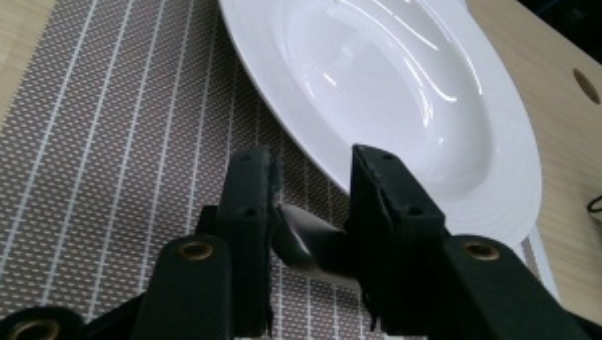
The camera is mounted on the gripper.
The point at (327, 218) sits 19.0 cm from the camera.
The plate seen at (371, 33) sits 27.4 cm from the camera.
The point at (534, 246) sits 28.5 cm from the camera.
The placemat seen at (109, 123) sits 14.9 cm from the camera.
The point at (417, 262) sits 8.0 cm from the camera.
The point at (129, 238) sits 13.6 cm from the camera.
